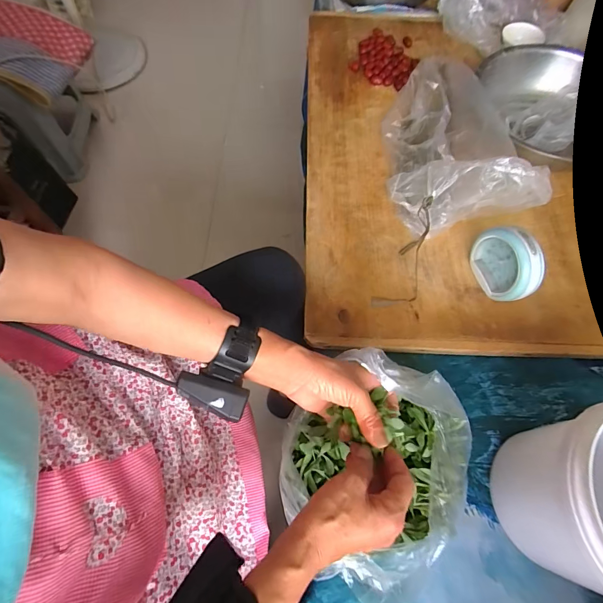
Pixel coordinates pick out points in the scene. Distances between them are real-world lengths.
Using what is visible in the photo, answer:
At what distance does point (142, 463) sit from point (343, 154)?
62.1 centimetres

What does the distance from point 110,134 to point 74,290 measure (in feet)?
4.315

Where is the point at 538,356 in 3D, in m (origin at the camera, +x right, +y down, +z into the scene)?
(0.367, 0.085, 0.551)

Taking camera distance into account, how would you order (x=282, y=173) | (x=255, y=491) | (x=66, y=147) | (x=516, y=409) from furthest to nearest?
(x=282, y=173), (x=66, y=147), (x=516, y=409), (x=255, y=491)

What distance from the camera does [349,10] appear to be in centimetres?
91.2

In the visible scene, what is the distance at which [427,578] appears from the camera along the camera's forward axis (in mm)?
449

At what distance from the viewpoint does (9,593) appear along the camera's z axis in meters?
0.211

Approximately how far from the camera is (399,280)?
59.2 cm

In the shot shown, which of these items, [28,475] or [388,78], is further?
[388,78]

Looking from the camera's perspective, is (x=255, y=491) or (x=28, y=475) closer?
(x=28, y=475)

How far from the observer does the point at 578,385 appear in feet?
1.833

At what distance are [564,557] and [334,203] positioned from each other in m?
0.579

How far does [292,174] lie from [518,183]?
1184 mm

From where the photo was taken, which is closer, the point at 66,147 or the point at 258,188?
the point at 66,147

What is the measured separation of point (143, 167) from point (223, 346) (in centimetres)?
132.5

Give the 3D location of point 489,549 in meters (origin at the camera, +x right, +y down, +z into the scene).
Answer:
(0.242, 0.320, 0.459)

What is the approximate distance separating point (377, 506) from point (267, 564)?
0.103 meters

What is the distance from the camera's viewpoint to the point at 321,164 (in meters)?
0.690

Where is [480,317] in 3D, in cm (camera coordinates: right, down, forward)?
(28.5, 2.6, 56.7)

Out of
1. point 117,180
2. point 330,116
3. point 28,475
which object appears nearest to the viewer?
point 28,475

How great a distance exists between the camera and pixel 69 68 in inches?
40.22

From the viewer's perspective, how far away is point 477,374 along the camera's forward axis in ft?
1.838

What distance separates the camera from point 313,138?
28.73 inches
